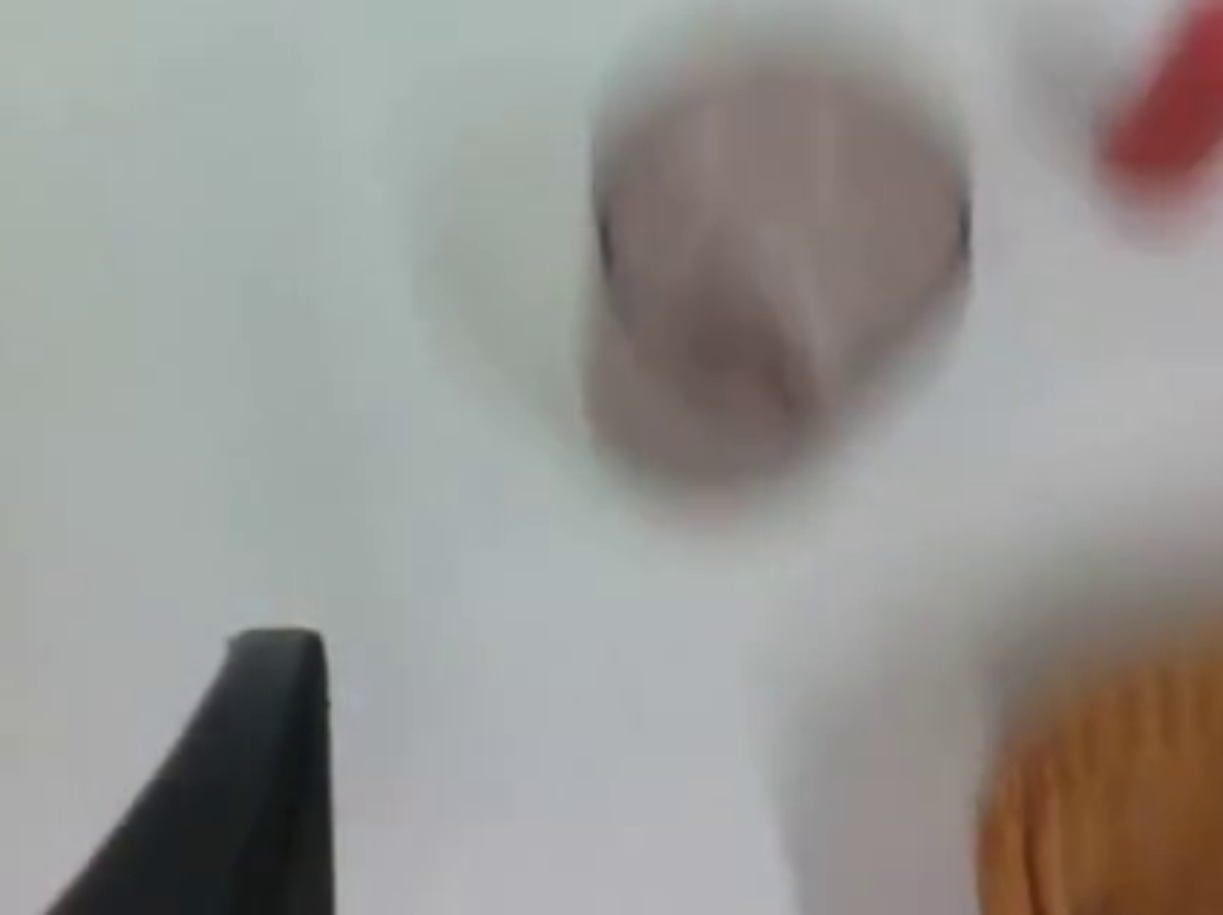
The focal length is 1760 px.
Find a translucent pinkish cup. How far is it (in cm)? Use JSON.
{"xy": [775, 260], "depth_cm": 35.9}
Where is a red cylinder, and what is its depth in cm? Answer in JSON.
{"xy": [1201, 67], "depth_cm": 39.8}
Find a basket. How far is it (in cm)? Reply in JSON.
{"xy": [1149, 809], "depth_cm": 35.3}
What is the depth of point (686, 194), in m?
0.35
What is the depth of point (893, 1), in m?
0.46
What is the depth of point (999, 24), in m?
0.45
